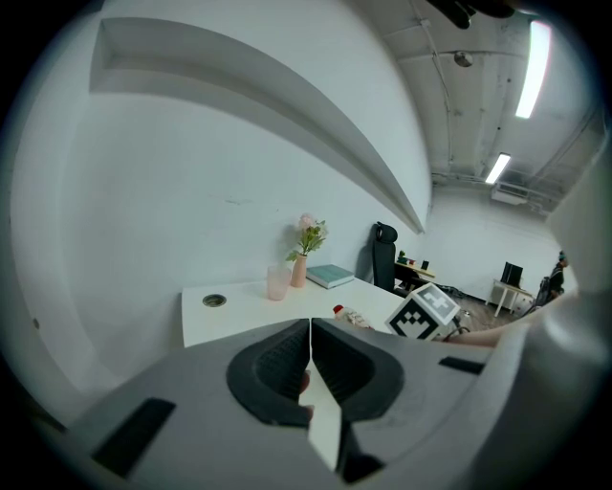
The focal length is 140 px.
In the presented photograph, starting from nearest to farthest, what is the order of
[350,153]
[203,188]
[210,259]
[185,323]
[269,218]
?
[185,323] < [203,188] < [210,259] < [269,218] < [350,153]

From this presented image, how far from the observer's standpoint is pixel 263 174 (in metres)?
0.485

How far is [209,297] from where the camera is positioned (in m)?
0.368

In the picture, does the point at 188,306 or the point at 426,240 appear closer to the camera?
the point at 188,306

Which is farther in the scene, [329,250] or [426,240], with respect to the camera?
[426,240]

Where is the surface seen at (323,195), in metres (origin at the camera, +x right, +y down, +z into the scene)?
(0.083, -0.254, 0.712)

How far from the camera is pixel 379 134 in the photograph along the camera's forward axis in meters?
0.669

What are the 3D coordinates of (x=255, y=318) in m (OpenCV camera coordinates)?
(-0.134, 0.190, 0.340)

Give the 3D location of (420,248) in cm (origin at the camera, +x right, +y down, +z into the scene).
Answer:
(330.3, 9.0, 360.3)

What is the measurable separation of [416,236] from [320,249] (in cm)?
349.7

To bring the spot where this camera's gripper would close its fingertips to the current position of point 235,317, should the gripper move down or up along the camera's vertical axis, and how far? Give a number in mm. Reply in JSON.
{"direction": "down", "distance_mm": 130}

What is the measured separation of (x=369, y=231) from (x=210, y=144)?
3.863 ft

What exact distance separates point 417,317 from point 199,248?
0.558 meters

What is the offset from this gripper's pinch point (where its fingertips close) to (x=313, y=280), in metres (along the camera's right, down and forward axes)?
(0.018, 0.111, 0.544)

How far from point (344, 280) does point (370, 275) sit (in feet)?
2.825

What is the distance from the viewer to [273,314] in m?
0.372

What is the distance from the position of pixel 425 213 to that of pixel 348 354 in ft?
12.401

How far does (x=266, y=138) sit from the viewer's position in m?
0.451

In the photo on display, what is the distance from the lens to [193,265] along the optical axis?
393mm

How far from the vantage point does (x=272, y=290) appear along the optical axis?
0.432 m

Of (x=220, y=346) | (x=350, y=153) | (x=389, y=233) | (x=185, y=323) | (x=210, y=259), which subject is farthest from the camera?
(x=389, y=233)

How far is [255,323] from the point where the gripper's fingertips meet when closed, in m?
0.287

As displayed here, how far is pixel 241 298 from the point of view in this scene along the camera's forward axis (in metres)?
0.410

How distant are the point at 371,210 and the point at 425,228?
10.768 ft

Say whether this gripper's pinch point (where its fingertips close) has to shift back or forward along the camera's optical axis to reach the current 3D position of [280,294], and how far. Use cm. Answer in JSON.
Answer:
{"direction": "forward", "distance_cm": 33.3}

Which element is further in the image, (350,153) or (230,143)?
(350,153)

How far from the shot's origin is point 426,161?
2015 mm
